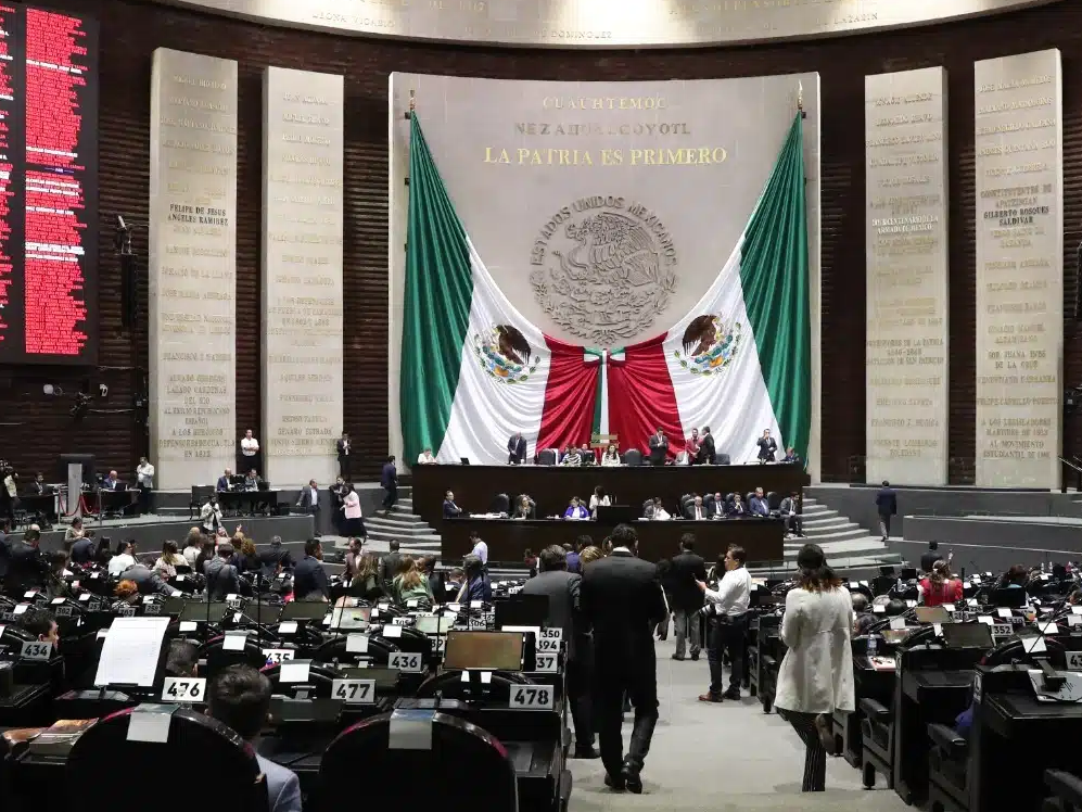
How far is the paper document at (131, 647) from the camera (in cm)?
471.9
